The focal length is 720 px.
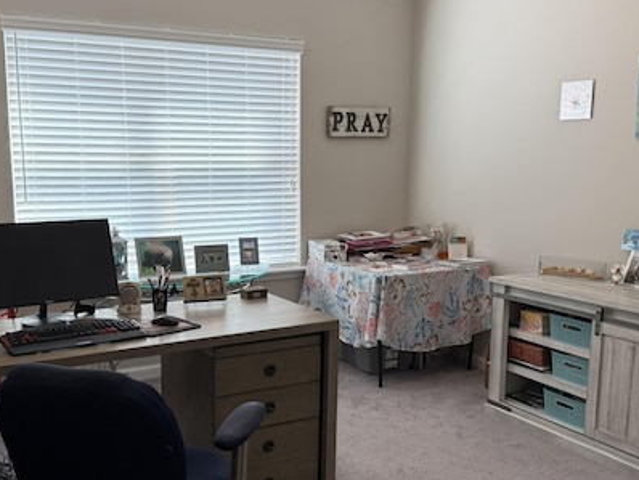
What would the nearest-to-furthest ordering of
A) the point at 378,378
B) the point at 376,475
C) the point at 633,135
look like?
the point at 376,475 < the point at 633,135 < the point at 378,378

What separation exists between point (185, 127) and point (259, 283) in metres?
1.08

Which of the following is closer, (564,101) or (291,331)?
(291,331)

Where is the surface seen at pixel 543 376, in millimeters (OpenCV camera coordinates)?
(1130, 692, 3667)

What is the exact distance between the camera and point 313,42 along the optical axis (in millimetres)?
4706

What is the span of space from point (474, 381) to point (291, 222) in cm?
155

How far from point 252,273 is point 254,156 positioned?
0.76 metres

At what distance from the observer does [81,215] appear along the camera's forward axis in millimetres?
4092

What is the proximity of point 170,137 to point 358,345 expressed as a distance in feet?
5.50

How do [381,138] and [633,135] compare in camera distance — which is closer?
[633,135]

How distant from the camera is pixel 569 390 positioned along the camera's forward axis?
3507 millimetres

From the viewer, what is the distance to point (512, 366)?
12.7 feet

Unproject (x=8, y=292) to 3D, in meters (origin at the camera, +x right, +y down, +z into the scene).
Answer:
(-1.10, 0.19, 2.48)

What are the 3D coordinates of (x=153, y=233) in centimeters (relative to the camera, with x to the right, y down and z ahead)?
(-101, -4, 431)

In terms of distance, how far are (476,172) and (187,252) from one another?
190 centimetres

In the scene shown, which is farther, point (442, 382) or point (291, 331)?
point (442, 382)

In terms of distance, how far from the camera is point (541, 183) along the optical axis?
13.9ft

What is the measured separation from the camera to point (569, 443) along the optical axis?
3.46m

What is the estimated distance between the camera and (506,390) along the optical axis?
12.8ft

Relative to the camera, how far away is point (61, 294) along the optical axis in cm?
259

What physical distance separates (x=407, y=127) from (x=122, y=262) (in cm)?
230

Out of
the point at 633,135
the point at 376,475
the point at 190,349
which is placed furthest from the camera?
the point at 633,135

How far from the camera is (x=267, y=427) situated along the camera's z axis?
272 cm
